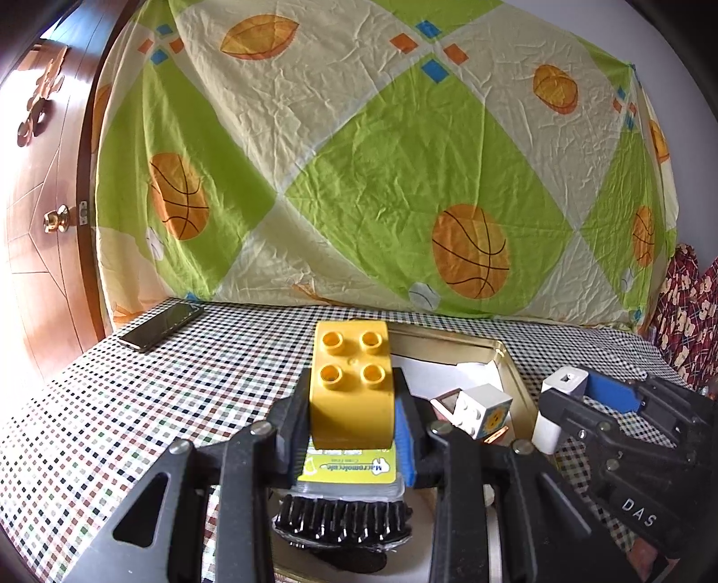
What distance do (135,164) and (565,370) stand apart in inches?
26.65

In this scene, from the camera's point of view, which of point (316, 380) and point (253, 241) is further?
point (253, 241)

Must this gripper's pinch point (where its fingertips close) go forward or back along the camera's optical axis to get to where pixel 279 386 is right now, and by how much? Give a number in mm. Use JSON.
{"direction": "forward", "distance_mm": 155}

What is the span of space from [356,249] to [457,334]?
211 mm

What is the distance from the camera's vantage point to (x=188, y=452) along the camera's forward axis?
61 millimetres

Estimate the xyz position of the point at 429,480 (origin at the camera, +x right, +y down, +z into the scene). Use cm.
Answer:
(2.3, 5.0, 6.6)

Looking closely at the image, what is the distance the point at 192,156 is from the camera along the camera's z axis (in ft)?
1.18

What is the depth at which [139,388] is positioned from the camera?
0.772 feet

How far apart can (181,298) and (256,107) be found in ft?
1.23

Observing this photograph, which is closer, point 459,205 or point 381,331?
point 381,331

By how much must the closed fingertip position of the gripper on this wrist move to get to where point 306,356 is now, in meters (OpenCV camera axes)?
(-0.057, 0.029, 0.216)

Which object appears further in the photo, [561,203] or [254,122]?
[561,203]

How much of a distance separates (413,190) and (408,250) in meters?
0.10

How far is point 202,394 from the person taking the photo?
0.825 feet

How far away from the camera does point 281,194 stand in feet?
1.33

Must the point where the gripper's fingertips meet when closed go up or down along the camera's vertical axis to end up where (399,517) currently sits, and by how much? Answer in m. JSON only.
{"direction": "down", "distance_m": 0.071}

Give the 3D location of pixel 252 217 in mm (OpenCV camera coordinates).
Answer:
(-163, -148, 417)

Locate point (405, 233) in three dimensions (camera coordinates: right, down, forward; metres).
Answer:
(0.086, -0.114, 0.412)

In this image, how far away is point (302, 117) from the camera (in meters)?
0.34

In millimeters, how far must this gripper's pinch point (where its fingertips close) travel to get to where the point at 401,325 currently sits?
215

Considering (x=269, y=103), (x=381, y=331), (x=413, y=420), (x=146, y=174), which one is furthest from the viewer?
(x=146, y=174)

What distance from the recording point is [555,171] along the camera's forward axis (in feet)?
1.16

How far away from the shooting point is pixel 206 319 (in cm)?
41.7

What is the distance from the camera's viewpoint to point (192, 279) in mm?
438

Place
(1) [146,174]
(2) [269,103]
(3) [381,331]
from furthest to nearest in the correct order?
(1) [146,174] > (2) [269,103] > (3) [381,331]

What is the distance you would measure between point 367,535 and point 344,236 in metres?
0.40

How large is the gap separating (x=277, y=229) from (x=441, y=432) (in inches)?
16.53
